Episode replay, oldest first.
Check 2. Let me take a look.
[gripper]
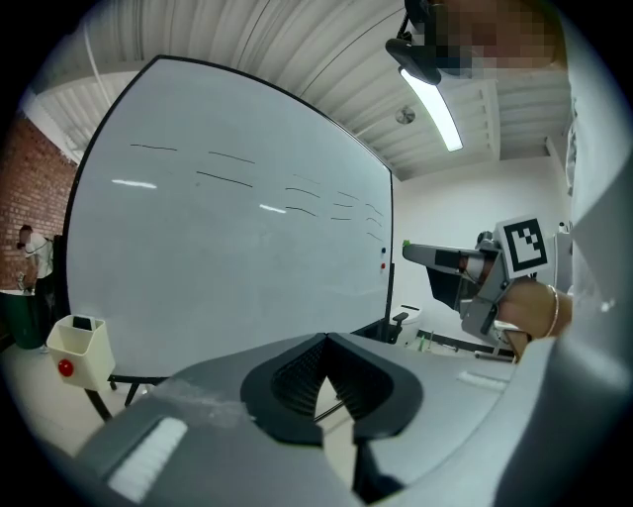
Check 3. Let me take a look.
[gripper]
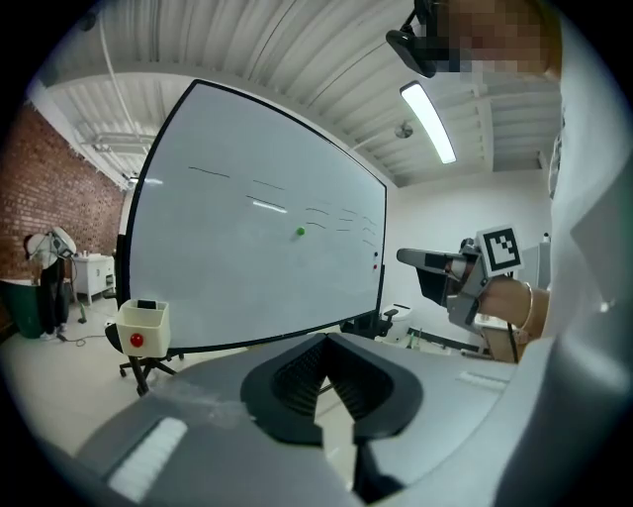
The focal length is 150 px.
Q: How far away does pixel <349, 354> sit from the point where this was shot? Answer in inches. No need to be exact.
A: 3 inches.
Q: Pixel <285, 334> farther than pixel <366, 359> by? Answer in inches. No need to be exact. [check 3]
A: 18 inches.
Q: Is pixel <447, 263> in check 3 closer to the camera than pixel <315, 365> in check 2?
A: No.
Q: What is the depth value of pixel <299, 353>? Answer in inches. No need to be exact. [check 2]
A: 3 inches.
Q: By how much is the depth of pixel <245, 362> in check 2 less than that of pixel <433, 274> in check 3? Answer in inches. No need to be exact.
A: 6 inches.
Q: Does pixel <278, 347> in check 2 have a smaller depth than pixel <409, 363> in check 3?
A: No.
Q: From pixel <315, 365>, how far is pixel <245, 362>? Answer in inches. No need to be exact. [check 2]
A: 2 inches.
